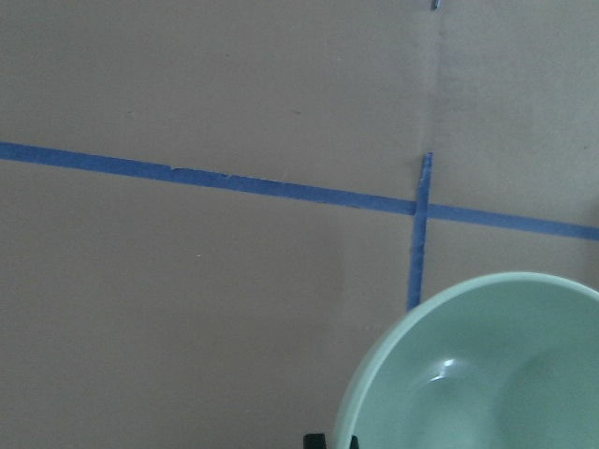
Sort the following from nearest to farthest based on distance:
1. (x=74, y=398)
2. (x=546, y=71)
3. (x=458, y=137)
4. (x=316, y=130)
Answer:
1. (x=74, y=398)
2. (x=316, y=130)
3. (x=458, y=137)
4. (x=546, y=71)

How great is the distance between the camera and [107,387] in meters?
0.25

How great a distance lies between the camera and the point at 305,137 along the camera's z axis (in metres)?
0.29

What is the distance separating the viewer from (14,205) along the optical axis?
247mm

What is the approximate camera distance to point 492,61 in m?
0.33

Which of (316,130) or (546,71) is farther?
(546,71)

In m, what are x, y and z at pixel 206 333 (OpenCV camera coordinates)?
(-0.057, 0.064, 0.264)

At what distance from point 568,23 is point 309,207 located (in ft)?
0.86

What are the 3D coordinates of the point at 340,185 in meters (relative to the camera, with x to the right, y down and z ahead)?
(0.027, -0.028, 0.290)

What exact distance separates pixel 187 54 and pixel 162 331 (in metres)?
0.17

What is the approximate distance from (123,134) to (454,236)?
0.747 feet

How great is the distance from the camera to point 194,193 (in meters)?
0.27

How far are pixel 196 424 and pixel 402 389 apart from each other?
13.0 centimetres

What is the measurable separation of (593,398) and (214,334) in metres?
0.20

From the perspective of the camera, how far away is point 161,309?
0.851 ft

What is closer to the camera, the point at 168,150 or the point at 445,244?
the point at 168,150

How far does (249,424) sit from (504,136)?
0.874 feet

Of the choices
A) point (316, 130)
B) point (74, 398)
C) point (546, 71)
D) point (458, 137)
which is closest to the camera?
point (74, 398)

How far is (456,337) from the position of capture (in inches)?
7.69

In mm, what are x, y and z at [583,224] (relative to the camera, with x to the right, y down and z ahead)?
(215, -2, 330)

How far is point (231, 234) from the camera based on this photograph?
272 mm

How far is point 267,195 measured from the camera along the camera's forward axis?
0.28 m

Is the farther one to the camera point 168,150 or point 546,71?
point 546,71
